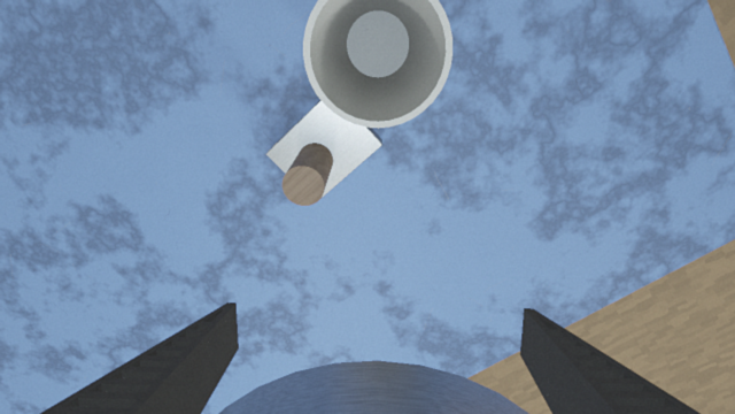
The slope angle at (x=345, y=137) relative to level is 0 deg.
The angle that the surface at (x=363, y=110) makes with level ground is 84 deg.
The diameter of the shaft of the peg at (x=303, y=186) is 0.025 m.
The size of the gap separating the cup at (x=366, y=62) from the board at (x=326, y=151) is 0.015 m.
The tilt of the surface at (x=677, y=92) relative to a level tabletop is 0 deg.
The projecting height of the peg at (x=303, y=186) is 0.052 m.
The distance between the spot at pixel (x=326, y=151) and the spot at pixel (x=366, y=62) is 0.064 m.
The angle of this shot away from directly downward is 23 deg.
